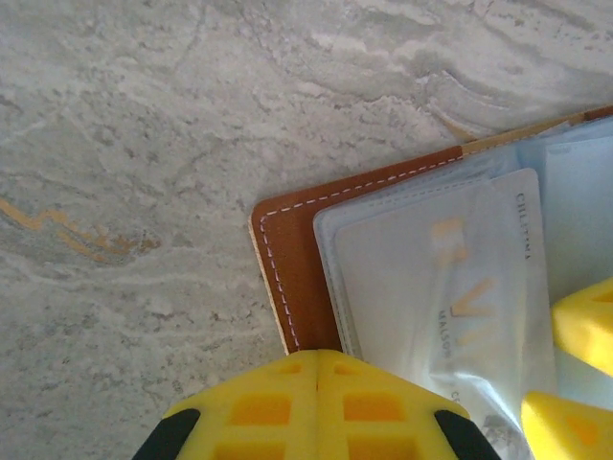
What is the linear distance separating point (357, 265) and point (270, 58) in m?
0.050

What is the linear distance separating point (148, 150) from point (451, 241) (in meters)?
0.072

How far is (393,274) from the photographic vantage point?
89mm

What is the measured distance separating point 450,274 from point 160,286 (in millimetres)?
68

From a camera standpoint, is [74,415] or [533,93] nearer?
[74,415]

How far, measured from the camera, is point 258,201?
0.086m

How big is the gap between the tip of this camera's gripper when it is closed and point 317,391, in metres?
0.025

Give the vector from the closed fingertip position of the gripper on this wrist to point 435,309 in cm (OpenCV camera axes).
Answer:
(3.0, -1.5, 0.1)

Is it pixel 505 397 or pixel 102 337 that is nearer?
pixel 102 337

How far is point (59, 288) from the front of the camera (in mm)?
75

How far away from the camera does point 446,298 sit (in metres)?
0.094

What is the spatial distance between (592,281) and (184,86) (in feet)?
0.414

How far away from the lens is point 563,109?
11.2 centimetres

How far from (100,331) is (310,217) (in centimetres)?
5.2

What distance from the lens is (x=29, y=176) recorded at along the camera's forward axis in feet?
0.231

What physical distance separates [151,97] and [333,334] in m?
0.067

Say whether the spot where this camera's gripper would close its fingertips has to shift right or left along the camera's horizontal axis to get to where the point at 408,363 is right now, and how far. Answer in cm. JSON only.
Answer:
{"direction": "right", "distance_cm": 2.3}

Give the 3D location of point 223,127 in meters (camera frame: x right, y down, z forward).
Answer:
(-0.019, -0.022, 0.081)

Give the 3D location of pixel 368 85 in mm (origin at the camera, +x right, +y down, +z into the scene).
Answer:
(14, -35, 90)

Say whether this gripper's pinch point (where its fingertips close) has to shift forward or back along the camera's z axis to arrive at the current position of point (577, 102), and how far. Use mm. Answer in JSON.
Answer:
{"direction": "forward", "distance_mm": 20}

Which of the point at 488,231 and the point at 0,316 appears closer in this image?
the point at 0,316

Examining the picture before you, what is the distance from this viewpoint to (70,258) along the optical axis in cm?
7.5

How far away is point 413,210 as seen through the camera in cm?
8.9

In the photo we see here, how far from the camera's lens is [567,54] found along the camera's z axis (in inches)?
4.30

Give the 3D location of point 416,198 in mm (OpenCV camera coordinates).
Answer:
(25, -7, 89)
